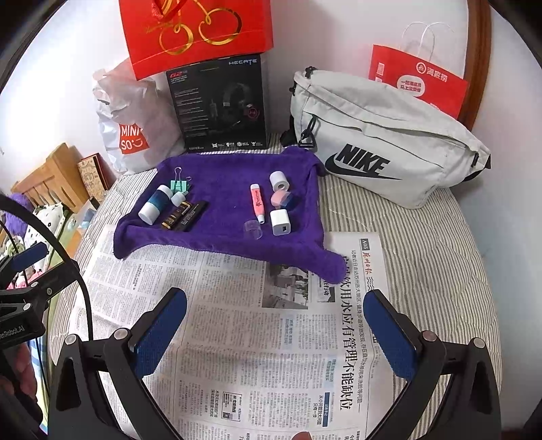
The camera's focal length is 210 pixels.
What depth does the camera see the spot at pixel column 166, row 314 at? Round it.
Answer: The depth is 0.08 metres.
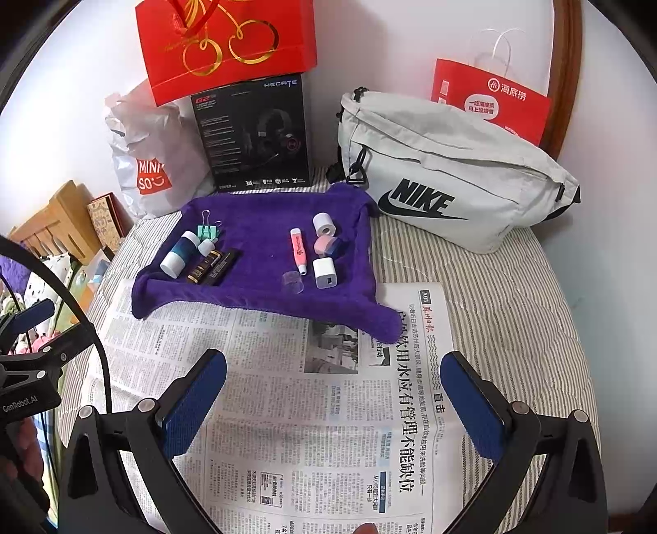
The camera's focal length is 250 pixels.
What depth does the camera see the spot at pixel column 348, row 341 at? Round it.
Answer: The depth is 0.29 metres.
